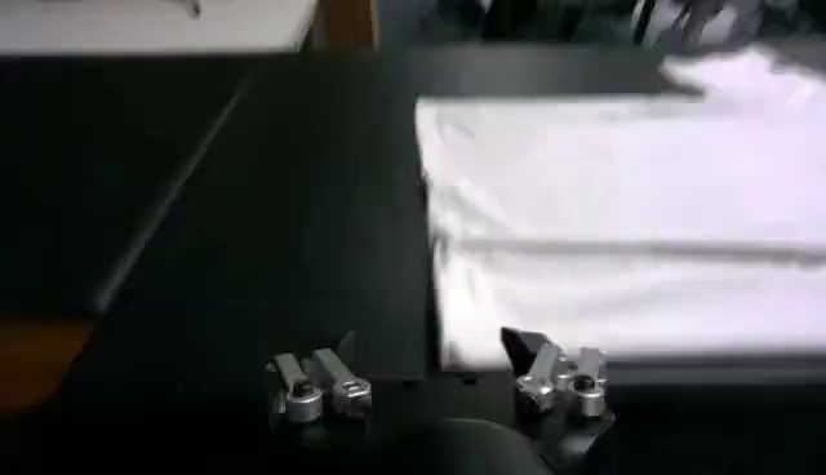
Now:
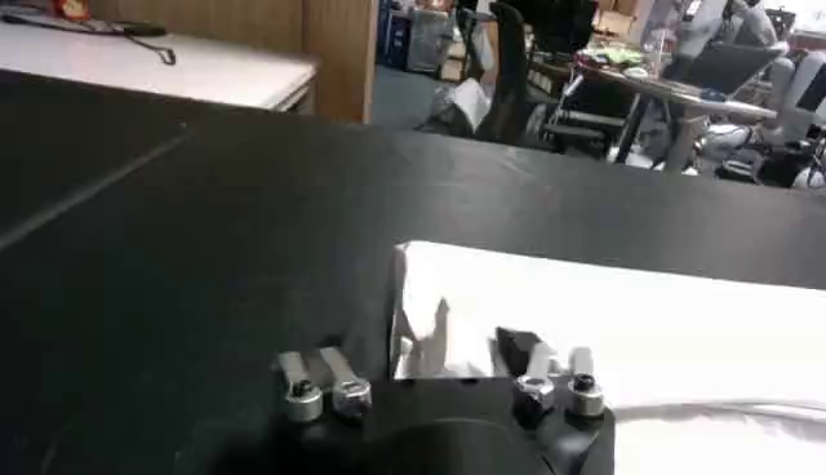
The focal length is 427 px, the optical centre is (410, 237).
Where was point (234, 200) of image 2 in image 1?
[296, 140]
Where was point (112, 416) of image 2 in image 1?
[277, 273]
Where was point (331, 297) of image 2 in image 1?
[377, 198]
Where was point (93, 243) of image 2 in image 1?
[220, 184]
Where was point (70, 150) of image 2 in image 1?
[170, 119]
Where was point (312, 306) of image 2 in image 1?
[367, 205]
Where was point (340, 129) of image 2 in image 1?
[357, 62]
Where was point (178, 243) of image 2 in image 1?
[271, 176]
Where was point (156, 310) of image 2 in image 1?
[276, 219]
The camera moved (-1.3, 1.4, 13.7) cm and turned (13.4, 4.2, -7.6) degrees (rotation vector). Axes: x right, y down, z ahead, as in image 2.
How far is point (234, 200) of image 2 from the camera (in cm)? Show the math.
Match in image 1: (296, 140)
Lens distortion: small
With the camera's turn undone = (296, 140) rotated by (-13.4, -4.2, 7.6) degrees = (273, 224)
Parallax in x = 273 - 234 = 39 px
Pixels from centre = 273 - 410 = -137 px
Depth = (focal length × move right - pixels from centre × move ahead) / parallax = (427 × (-1.3) - (-137) × 13.7) / 39 = (-555.1 - (-1876.9)) / 39 = 1321.8 / 39 = 33.9 cm
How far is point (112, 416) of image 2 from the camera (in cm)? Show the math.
Match in image 1: (277, 273)
Lens distortion: small
With the camera's turn undone = (277, 273) rotated by (-13.4, -4.2, 7.6) degrees = (224, 358)
Parallax in x = 224 - 112 = 112 px
Pixels from centre = 224 - 410 = -186 px
Depth = (focal length × move right - pixels from centre × move ahead) / parallax = (427 × (-1.3) - (-186) × 13.7) / 112 = (-555.1 - (-2548.2)) / 112 = 1993.1 / 112 = 17.8 cm
